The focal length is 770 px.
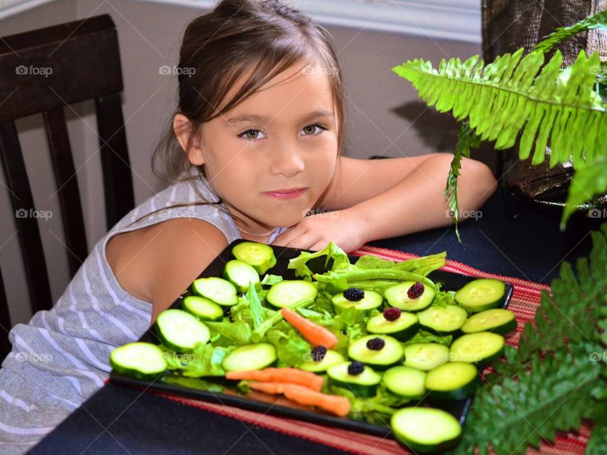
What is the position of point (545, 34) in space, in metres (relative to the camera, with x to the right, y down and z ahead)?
(0.36, -0.29, 1.15)

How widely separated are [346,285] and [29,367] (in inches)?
22.9

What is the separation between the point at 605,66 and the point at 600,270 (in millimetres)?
326

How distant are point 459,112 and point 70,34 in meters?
0.71

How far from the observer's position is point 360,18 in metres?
1.59

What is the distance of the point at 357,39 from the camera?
1.61 m

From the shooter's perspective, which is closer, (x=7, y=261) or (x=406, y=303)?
(x=406, y=303)

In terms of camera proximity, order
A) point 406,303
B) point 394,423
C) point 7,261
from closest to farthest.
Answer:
point 394,423 → point 406,303 → point 7,261

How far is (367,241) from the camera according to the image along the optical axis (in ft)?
3.75

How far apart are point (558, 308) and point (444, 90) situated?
26cm

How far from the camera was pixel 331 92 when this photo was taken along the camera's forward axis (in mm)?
1135

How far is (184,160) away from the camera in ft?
4.41

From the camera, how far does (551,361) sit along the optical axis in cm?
62

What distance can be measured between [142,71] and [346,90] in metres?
0.57

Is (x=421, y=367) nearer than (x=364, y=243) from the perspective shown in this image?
Yes

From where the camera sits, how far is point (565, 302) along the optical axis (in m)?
0.63

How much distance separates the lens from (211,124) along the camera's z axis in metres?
1.12

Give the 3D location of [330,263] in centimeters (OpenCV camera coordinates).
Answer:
(3, 4, 89)

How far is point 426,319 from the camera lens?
2.49ft

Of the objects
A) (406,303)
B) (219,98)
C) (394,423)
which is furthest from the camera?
(219,98)

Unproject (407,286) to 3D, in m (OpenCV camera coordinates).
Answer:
(0.11, 0.06, 0.81)

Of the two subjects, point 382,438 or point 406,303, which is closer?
point 382,438

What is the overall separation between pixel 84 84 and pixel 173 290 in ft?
1.47
